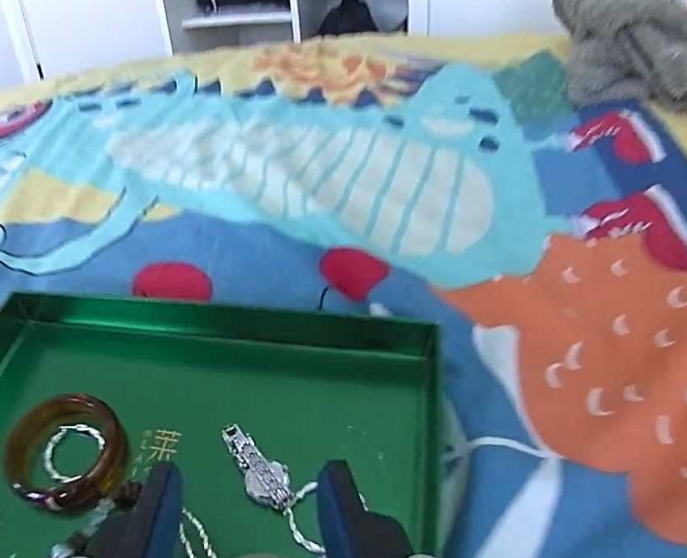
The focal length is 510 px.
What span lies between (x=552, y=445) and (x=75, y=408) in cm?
27.4

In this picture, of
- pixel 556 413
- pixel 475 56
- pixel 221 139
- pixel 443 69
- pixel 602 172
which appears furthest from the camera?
pixel 475 56

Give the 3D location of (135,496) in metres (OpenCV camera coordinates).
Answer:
(-0.105, 0.112, 0.225)

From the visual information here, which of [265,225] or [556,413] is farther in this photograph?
[265,225]

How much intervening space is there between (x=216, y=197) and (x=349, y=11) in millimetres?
1255

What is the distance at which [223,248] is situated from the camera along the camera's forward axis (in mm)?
385

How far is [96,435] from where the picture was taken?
0.835ft

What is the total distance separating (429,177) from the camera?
47.6cm

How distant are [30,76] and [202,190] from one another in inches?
91.02

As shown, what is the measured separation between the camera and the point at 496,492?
223mm

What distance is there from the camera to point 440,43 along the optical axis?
3.073 ft

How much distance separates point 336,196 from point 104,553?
0.39 meters

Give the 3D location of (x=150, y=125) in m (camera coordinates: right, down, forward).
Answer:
(-0.243, -0.207, 0.603)

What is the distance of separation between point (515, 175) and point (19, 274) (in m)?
0.48

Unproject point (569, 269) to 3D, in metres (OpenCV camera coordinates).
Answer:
(0.176, -0.011, 0.362)

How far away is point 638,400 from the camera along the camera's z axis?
25.2 centimetres

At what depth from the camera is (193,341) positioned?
0.32 metres

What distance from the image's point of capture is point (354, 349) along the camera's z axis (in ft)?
1.03

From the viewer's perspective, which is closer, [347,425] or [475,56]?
[347,425]

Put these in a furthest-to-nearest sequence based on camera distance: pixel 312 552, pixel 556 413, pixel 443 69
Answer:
pixel 443 69
pixel 556 413
pixel 312 552

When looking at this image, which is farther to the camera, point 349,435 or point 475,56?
point 475,56

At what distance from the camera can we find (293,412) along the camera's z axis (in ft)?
0.92

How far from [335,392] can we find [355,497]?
195 mm
